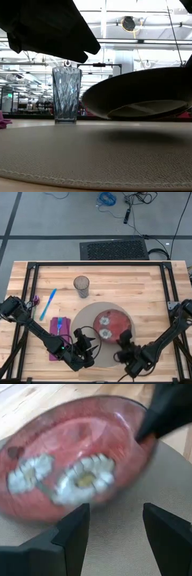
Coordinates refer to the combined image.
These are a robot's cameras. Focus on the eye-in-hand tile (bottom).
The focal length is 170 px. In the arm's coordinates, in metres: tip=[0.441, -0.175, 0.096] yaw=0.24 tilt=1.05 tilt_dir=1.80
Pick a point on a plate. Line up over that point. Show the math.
Plate: pixel (73, 458)
Going straight down, the gripper lands at: (109, 558)
Error right in the picture: about -0.041 m
Error up in the picture: about 0.093 m
Picture right, in the arm's axes = (cos(yaw), sin(yaw)) = (cos(0.24), sin(0.24)) = (0.971, 0.238)
Picture up, in the arm's axes = (-sin(yaw), cos(yaw)) = (-0.238, 0.971)
Move = error right * picture right + error up * picture up = -0.041 * (0.971, 0.238) + 0.093 * (-0.238, 0.971) = (-0.062, 0.081) m
New position = tip + move = (0.441, -0.175) + (-0.062, 0.081) = (0.379, -0.094) m
Length of the move = sqrt((-0.062)^2 + 0.081^2) = 0.102 m
Lined up before the move (within 0.02 m)? 0.102 >= 0.02, so no
